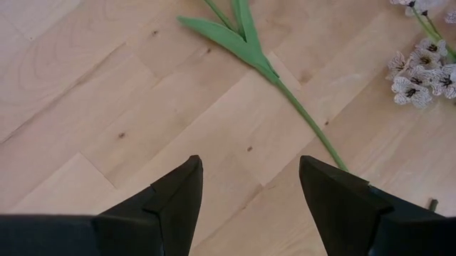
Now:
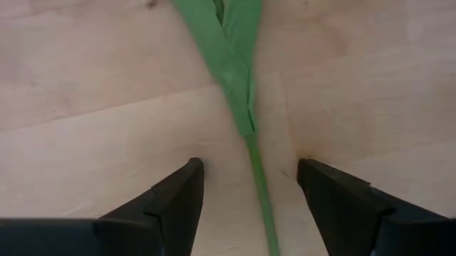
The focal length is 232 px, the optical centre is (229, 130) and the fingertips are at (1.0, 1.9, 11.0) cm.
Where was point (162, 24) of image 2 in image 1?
[217, 57]
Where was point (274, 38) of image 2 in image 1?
[263, 39]
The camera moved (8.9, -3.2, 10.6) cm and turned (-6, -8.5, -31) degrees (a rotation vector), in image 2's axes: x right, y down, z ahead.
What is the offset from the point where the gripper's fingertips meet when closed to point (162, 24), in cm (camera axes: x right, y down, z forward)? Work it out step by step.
Same point in image 1: (217, 57)
Lens distortion: small
Without the rotation = (217, 57) rotated by (6, 8.5, 31) degrees = (298, 43)
Shift in x = 298 - 162 = 136 px
Pixels from centre = 298 - 229 = 69 px
Depth = (focal length · move right - pixels from centre · move ahead) / shift = (232 · 8.9 - 69 · 10.6) / 136 = (2064.8 - 731.4) / 136 = 1333.4 / 136 = 9.8 cm
Right of the camera = (x - centre x) · depth / focal length = (162 - 229) · 9.8 / 232 = -2.8 cm
Down from the camera = (y - centre y) · depth / focal length = (24 - 130) · 9.8 / 232 = -4.5 cm
Offset = (right, down, depth) - fingertips = (-2.8, -4.5, 9.8) - (1.0, 1.9, 11.0) = (-3.8, -6.4, -1.2) cm
If I closed now, would that point be between the fingertips? no
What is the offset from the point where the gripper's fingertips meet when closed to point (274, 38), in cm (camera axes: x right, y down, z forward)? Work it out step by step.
Same point in image 1: (263, 39)
Lens distortion: small
Without the rotation = (263, 39) rotated by (6, 8.5, 31) degrees = (353, 49)
Shift in x = 353 - 274 = 79 px
Pixels from centre = 353 - 229 = 124 px
Depth = (focal length · move right - pixels from centre · move ahead) / shift = (232 · 8.9 - 124 · 10.6) / 79 = (2064.8 - 1314.4) / 79 = 750.4 / 79 = 9.5 cm
Right of the camera = (x - centre x) · depth / focal length = (274 - 229) · 9.5 / 232 = 1.8 cm
Down from the camera = (y - centre y) · depth / focal length = (38 - 130) · 9.5 / 232 = -3.8 cm
Offset = (right, down, depth) - fingertips = (1.8, -3.8, 9.5) - (1.0, 1.9, 11.0) = (0.8, -5.7, -1.5) cm
If I closed now, would that point be between the fingertips? no
